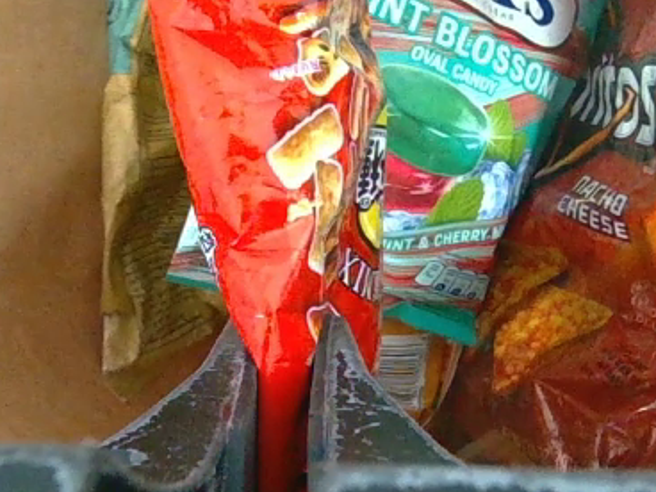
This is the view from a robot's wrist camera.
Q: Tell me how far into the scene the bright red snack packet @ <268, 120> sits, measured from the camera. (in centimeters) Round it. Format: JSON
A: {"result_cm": 11}
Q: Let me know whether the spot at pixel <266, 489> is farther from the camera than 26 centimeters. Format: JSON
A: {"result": false}
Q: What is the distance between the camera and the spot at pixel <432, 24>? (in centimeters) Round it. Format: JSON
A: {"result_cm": 23}
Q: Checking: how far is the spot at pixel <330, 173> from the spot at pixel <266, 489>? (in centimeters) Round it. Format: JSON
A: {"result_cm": 5}
